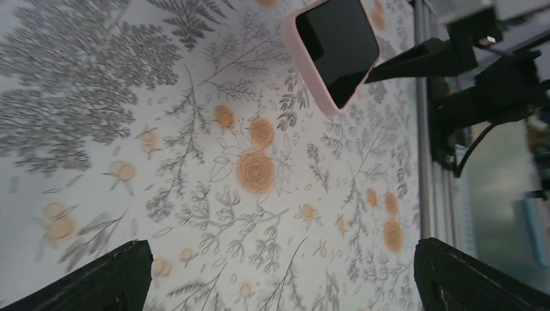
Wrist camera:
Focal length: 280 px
i need the depth for point (x=389, y=230)
(Unit: inches) Roughly is fine.
Around 13 in
I'm trying to figure out if point (x=502, y=111) or point (x=314, y=26) is closer to the camera. Which?
Point (x=314, y=26)
Nearer to camera: point (x=520, y=158), or point (x=181, y=283)?
Point (x=181, y=283)
What is the distance between the camera and point (x=417, y=99) in inches? Roughly is fine.
Around 19 in
Tell me the distance between the camera and point (x=202, y=138). (Unit: inches) Roughly is fine.
Around 9 in
